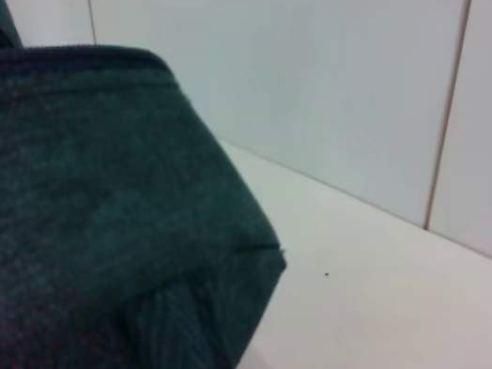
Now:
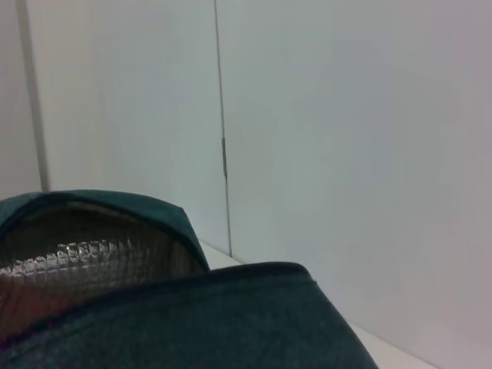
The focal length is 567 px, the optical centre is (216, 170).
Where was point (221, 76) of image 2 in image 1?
out of view
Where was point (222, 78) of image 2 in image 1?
out of view
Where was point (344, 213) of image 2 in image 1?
[222, 15]
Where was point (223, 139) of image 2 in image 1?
out of view
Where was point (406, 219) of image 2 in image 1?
[292, 13]
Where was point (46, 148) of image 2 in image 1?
out of view
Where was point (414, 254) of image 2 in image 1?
[300, 57]
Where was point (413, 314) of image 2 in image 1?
[298, 125]
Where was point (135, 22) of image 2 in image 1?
out of view
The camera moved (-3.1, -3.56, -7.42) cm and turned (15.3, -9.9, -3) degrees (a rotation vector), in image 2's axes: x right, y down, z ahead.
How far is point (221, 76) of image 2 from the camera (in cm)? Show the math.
Same point in image 1: out of view, so can't triangulate
Depth by eye ≈ 60.3 cm
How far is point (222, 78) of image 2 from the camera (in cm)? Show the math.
Same point in image 1: out of view, so can't triangulate
Depth by eye ≈ 60.1 cm
